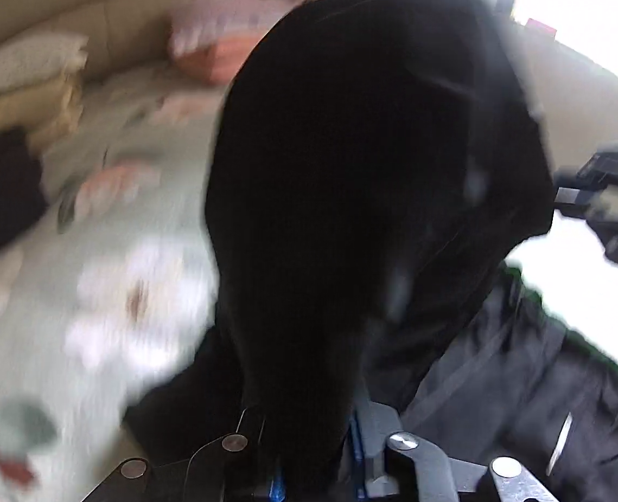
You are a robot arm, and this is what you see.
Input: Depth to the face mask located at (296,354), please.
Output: I don't see the face mask anywhere in the frame.
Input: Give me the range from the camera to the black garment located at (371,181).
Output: 6.3 cm.
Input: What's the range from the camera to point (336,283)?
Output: 6.8 cm.
